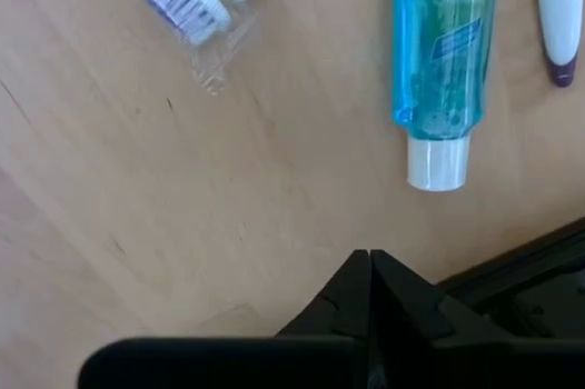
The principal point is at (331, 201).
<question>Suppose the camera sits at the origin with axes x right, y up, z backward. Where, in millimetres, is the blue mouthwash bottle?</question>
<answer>[31, 51, -104]</answer>
